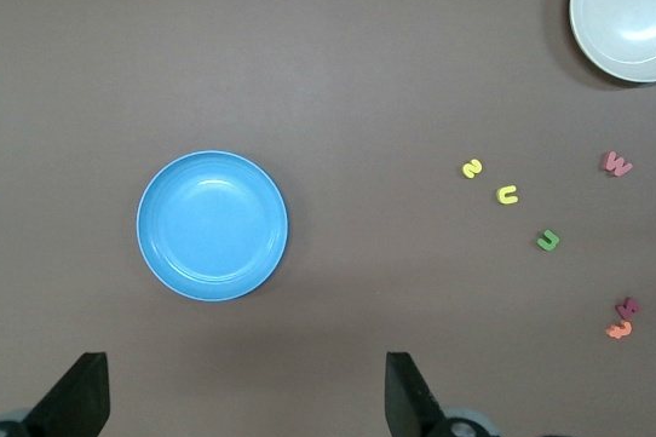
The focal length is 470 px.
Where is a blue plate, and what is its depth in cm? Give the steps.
Location: (211, 212)
Edge pixels: (137, 226), (287, 226)
Size in pixels = 287 - 137 = 150 px
Actual size ≈ 19.8 cm
Distance = focal length × actual size / size in pixels = 470 × 19.8 / 150 = 62.0 cm
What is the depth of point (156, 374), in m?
0.647
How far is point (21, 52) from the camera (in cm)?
63.0
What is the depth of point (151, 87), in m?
0.630
